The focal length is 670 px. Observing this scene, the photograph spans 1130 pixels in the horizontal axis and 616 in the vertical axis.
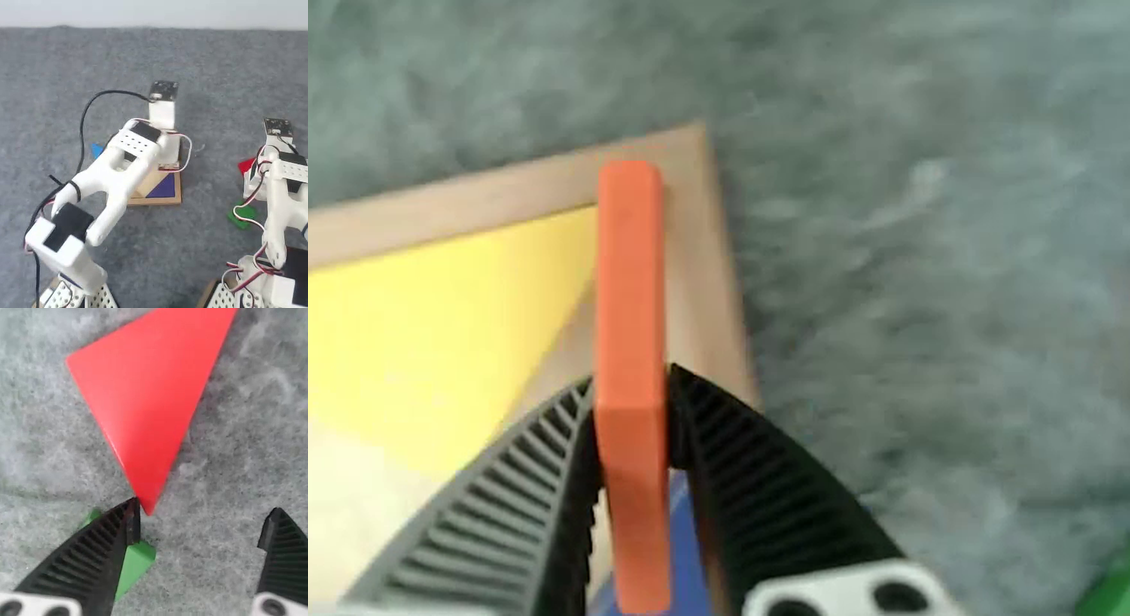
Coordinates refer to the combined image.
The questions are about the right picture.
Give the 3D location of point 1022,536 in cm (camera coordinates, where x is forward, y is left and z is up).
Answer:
(17.0, -7.5, -5.6)

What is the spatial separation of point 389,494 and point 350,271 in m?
0.050

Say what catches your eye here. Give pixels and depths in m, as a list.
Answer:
- wooden tray (709,266): 0.138 m
- yellow triangle (411,319): 0.129 m

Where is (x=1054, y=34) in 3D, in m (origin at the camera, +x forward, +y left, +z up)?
(0.151, -0.073, 0.060)

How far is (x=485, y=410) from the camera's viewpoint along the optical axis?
0.134 m

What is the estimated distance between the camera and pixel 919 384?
160 millimetres

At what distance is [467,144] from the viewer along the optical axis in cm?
13.5

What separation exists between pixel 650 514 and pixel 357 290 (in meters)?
0.071

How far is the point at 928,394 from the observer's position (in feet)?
0.526

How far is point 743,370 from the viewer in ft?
0.473

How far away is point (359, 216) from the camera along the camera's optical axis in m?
0.125

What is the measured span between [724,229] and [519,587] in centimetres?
8.1

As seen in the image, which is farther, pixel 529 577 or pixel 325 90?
pixel 325 90

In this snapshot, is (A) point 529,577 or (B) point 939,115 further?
(B) point 939,115

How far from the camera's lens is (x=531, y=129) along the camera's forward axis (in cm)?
13.7

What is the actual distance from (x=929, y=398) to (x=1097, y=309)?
4.5 cm

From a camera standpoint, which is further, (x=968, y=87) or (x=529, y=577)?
(x=968, y=87)

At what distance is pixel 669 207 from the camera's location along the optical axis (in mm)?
135
